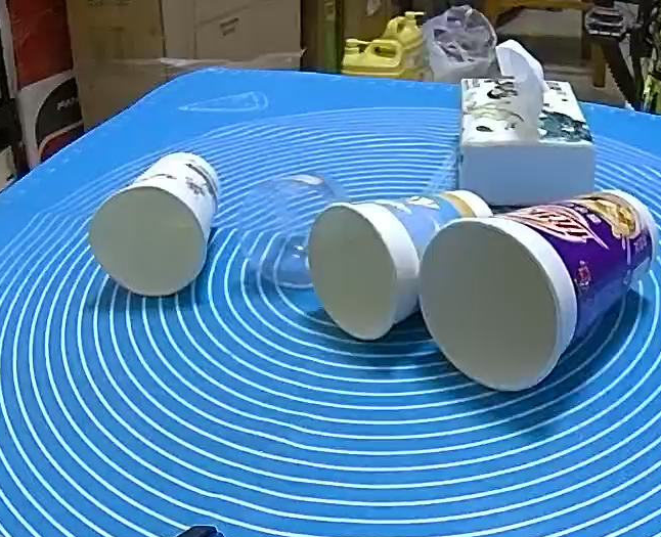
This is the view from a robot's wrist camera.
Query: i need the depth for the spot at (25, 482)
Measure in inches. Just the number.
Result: 12.7
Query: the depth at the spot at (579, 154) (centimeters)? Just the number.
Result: 48.0
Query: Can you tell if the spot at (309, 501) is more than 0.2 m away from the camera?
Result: Yes.
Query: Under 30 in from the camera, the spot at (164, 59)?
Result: No.
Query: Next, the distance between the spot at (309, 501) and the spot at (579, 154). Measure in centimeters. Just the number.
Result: 30.0
